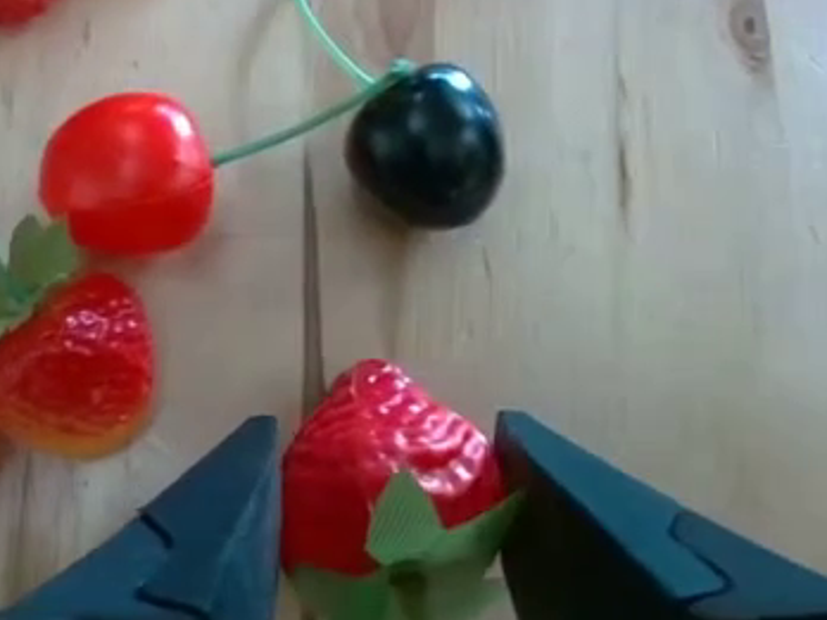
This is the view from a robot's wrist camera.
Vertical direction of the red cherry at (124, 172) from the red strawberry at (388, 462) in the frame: up
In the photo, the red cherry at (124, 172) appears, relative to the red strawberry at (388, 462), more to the left.
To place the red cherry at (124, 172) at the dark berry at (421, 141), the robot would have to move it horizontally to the right in the image.
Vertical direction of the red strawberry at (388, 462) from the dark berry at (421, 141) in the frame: down
